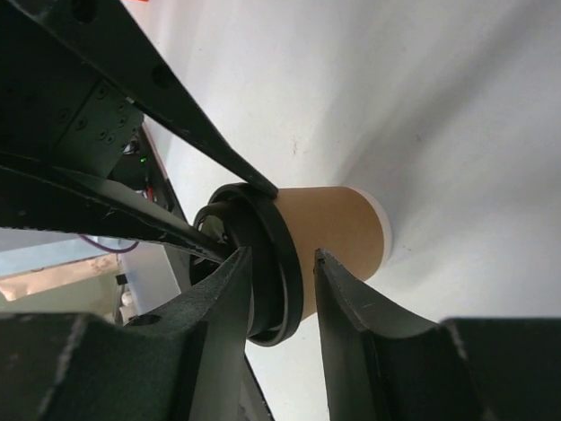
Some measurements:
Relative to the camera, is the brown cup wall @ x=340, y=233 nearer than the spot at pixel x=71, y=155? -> No.
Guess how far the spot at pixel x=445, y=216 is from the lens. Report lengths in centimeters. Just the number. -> 19.0
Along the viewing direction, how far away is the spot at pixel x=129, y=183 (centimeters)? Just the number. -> 55.9
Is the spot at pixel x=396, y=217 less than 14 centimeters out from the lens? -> No.
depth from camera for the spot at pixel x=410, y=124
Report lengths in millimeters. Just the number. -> 199
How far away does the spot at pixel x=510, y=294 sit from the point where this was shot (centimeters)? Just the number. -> 16.9
